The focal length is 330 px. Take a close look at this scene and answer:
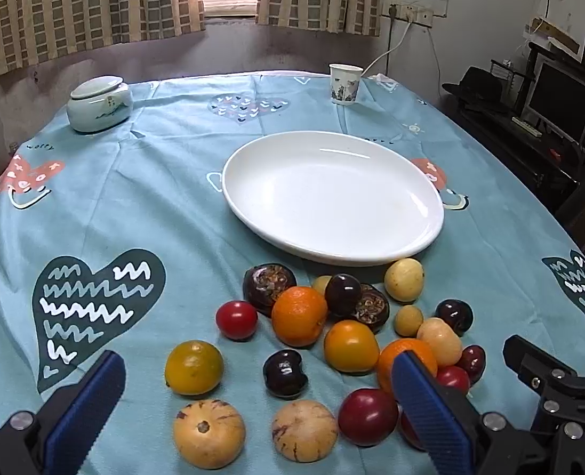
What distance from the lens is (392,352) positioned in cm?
21.0

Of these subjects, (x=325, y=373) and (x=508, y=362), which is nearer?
(x=508, y=362)

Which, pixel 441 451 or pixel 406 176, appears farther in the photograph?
pixel 406 176

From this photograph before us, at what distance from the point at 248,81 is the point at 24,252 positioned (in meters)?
0.617

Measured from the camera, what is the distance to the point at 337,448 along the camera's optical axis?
0.183 m

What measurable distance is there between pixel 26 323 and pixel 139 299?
0.118 m

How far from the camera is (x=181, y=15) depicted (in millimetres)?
909

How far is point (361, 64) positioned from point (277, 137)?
3.453 feet

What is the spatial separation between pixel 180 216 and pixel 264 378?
0.684 ft

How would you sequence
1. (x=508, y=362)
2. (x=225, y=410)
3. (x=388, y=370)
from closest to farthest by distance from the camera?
(x=508, y=362) → (x=225, y=410) → (x=388, y=370)

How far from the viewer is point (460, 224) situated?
385 mm

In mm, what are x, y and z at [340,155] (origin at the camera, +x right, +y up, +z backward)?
(69, 116, -453)

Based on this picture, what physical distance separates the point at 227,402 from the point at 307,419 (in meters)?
0.052

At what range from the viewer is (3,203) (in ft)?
1.044

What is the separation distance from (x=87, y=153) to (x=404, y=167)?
0.488 metres

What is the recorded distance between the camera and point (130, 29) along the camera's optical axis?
82.6 centimetres

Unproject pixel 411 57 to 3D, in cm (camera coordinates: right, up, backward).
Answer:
(54.6, 80.1, -123.4)

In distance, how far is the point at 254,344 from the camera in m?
0.243

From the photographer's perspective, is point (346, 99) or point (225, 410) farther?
point (346, 99)

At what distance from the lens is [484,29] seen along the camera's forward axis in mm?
1130

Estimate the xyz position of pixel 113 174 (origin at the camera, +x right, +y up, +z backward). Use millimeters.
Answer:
(-246, 92, -403)

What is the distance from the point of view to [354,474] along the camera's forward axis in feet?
0.549

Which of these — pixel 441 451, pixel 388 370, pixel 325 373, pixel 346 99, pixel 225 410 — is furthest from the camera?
pixel 346 99
